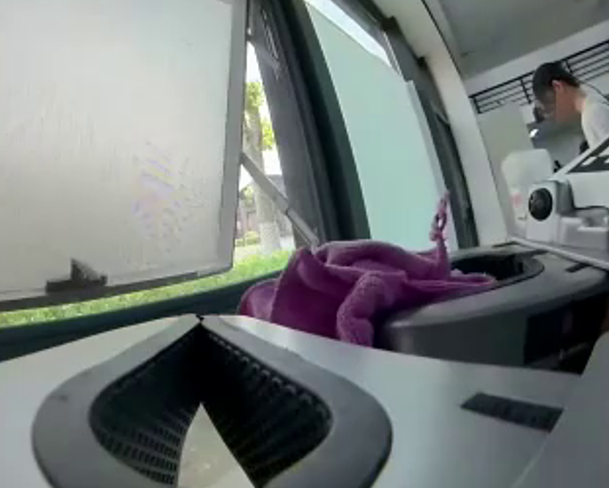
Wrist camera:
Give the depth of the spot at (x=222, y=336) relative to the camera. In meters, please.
0.095 m
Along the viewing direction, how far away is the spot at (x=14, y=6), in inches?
8.7 in
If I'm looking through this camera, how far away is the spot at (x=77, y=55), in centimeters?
34.3 cm
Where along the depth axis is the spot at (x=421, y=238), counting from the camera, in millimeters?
1509 mm
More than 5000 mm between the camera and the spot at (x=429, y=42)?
No
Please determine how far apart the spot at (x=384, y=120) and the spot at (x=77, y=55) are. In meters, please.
1.267 m
